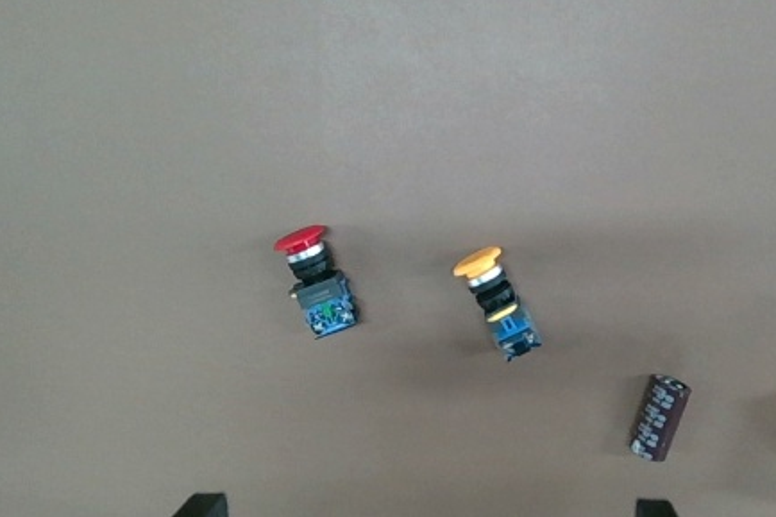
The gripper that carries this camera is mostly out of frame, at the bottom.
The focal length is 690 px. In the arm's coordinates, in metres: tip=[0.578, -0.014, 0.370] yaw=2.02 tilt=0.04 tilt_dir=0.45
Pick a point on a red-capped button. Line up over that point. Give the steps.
Red-capped button: pixel (303, 238)
Spot straight below the gripper: (464, 273)
Gap right in the picture: about -0.115 m
Gap up in the picture: about 0.027 m
Picture right, in the arm's axes = (cos(yaw), sin(yaw)) = (cos(2.02), sin(2.02)) = (-0.434, 0.901)
Picture up, in the arm's axes = (-sin(yaw), cos(yaw)) = (-0.901, -0.434)
Move = gap right * picture right + gap up * picture up = -0.115 * (-0.434, 0.901) + 0.027 * (-0.901, -0.434) = (0.026, -0.115) m
Goal = tip + move = (0.578, -0.014) + (0.026, -0.115) = (0.604, -0.129) m
Length of the move = sqrt(0.026^2 + (-0.115)^2) = 0.118 m
Lined up already (within 0.02 m)? 0.118 >= 0.02, so no
